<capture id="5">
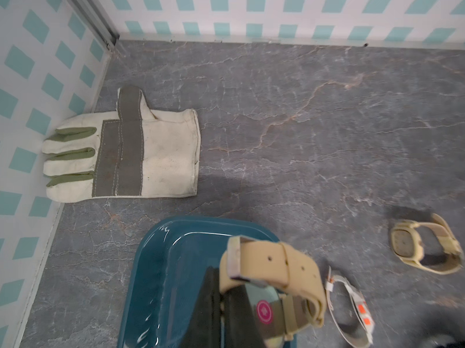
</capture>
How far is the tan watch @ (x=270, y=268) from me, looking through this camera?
The tan watch @ (x=270, y=268) sits about 7.9 cm away.
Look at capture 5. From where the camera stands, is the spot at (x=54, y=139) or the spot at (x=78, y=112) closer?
That would be the spot at (x=54, y=139).
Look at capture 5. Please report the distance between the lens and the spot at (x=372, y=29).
I'd estimate 33.7 cm.
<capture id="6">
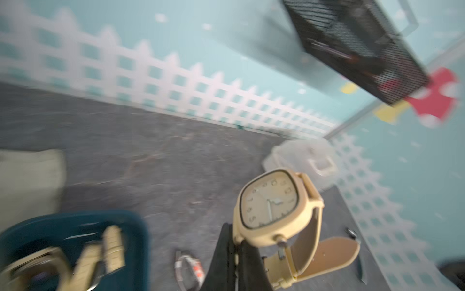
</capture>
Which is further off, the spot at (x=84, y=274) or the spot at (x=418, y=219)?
The more distant is the spot at (x=418, y=219).
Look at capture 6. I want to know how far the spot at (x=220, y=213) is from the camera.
38.6 cm.
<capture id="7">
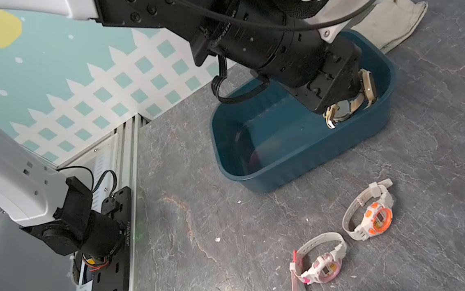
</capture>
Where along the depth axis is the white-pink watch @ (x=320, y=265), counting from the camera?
The depth is 27.4 cm.
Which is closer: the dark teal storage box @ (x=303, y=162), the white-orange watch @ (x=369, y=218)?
The closer one is the white-orange watch.
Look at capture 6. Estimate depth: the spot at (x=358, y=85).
34.0 cm or so.
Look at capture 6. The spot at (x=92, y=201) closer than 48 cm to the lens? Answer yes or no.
Yes
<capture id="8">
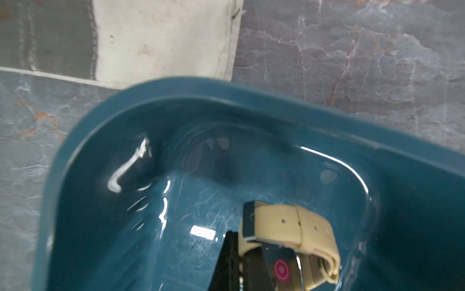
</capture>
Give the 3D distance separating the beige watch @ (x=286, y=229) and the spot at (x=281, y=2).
They're about 11.4 cm apart.
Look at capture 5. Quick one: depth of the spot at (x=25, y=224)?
Approximately 27.7 cm.
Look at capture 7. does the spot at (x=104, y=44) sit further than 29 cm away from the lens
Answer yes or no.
Yes
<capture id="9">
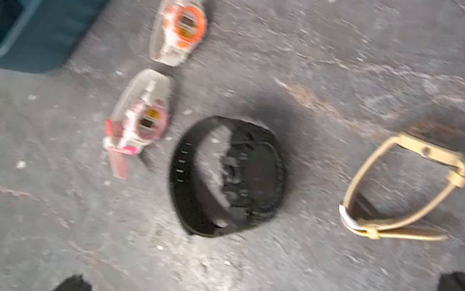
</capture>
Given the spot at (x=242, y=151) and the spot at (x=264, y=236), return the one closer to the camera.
Pretty sure it's the spot at (x=242, y=151).
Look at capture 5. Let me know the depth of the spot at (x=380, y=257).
Estimated at 25.4 cm.
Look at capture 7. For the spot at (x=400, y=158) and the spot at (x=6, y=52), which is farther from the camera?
The spot at (x=6, y=52), it's more distant.
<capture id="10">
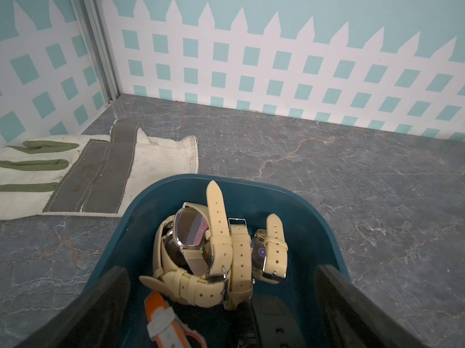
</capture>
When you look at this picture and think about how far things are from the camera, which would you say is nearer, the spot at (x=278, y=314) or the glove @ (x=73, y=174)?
Closer: the spot at (x=278, y=314)
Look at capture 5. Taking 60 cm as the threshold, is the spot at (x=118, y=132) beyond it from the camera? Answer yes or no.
No
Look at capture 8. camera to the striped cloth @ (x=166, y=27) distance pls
It's roughly 10.7 cm from the lens.
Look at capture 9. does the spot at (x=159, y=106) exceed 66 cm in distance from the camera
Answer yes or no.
No
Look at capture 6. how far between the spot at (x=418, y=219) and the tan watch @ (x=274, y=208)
Somewhere around 87.3 cm.
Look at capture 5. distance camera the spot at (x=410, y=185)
I'd say 27.3 cm.
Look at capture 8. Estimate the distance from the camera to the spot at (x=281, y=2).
Approximately 10.2 cm.
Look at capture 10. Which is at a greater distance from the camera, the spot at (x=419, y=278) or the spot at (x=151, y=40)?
the spot at (x=151, y=40)
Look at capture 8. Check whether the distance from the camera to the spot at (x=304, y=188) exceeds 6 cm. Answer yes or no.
Yes
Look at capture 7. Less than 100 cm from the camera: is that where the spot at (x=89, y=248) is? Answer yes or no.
Yes
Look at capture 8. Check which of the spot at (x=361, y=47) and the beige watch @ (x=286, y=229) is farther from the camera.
The spot at (x=361, y=47) sits farther back.
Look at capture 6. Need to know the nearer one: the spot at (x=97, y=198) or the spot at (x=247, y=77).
The spot at (x=97, y=198) is nearer.
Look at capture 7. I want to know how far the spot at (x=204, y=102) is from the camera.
It's 59.3 cm away.
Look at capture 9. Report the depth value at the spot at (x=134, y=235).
32.6 cm, roughly.
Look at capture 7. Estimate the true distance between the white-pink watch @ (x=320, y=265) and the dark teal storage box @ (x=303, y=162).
Straight line: 11.9 cm.
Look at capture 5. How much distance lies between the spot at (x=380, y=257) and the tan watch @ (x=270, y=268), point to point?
They're about 24.8 cm apart.
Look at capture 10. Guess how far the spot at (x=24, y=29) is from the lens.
Approximately 23.7 cm.
